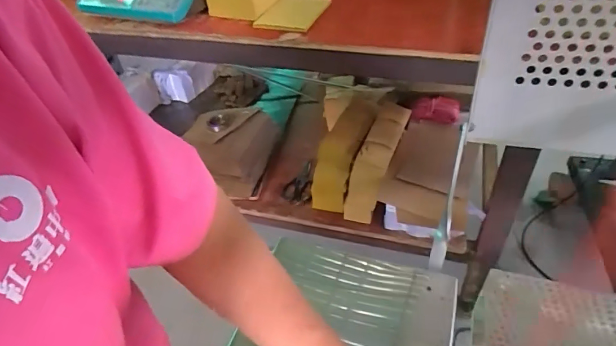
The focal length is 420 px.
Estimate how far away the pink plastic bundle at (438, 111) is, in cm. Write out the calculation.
Endpoints: (411, 105), (460, 112)
True size ≈ 13.9 cm
Apparent size = √((460 - 411)² + (112 - 105)²) = 49 px
Distance = focal length × true size / apparent size = 420 × 13.9 / 49 = 119.1 cm
